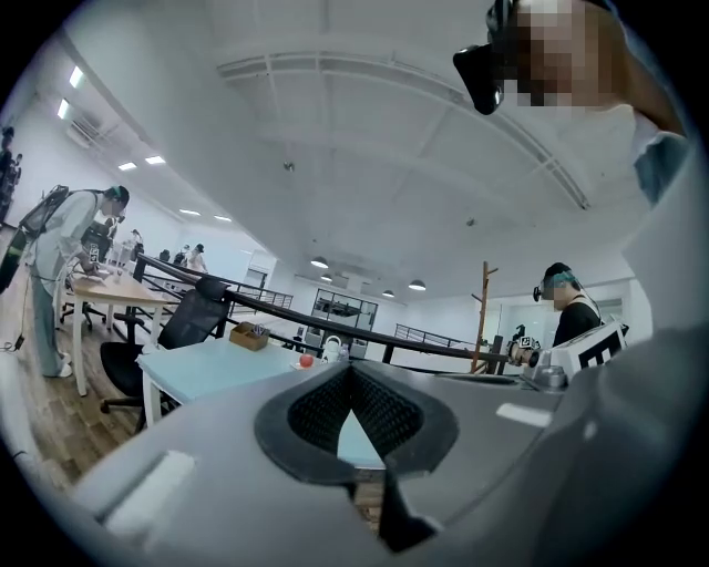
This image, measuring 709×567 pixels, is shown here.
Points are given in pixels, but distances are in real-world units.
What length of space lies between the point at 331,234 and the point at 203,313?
181.03 inches

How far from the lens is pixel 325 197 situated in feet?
12.374

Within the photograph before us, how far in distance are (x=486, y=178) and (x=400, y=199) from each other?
1682 mm

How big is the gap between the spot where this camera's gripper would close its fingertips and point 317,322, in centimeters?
119.6

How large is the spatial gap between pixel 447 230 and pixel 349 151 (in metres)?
2.802

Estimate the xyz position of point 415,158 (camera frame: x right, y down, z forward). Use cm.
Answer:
(107.2, -193.5, 221.8)

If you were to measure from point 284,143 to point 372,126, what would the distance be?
5.223ft

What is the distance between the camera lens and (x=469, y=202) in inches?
103.02

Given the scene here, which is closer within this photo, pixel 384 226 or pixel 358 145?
pixel 358 145

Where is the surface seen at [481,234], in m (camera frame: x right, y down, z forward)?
(3.085, -1.070, 3.225)

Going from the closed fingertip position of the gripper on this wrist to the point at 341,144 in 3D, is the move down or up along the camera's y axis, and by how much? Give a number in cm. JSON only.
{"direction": "up", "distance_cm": 228.6}

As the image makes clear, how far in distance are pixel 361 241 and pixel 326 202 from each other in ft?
5.919

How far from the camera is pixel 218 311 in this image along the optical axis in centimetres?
101.3

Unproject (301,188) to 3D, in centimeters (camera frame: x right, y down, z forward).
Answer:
(-111.2, -217.7, 361.9)

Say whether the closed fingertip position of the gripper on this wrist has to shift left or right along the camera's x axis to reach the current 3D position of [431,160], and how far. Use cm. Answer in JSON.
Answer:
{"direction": "right", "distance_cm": 129.5}

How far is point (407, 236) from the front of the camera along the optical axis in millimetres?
4312

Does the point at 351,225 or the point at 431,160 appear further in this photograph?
the point at 351,225

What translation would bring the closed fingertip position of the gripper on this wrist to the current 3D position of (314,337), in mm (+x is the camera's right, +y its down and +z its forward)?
(-1746, 2822, 7944)

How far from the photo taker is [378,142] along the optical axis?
2130mm

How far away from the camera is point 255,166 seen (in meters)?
2.546

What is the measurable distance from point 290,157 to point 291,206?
5.397ft

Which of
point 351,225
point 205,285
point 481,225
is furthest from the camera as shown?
point 351,225

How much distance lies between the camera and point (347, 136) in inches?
84.28

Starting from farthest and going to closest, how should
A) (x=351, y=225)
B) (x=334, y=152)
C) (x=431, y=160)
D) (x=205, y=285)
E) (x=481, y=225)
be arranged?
(x=351, y=225), (x=481, y=225), (x=334, y=152), (x=431, y=160), (x=205, y=285)

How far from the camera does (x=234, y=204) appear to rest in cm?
261.5

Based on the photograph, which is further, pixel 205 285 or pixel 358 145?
pixel 358 145

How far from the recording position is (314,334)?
806.8 centimetres
